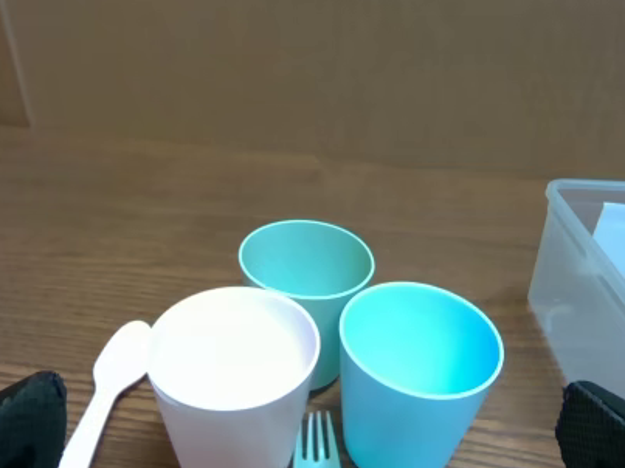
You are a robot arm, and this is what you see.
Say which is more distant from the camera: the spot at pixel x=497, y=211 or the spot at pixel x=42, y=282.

the spot at pixel x=497, y=211

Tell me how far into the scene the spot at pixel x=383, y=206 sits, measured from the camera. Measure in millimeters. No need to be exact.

roughly 519 millimetres

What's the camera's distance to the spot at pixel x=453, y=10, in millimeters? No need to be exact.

roughly 516 millimetres

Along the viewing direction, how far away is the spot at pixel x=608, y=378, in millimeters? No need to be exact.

roughly 277 millimetres

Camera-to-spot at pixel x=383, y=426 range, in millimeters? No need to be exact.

roughly 229 millimetres

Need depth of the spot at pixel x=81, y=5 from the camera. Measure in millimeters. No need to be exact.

roughly 554 millimetres

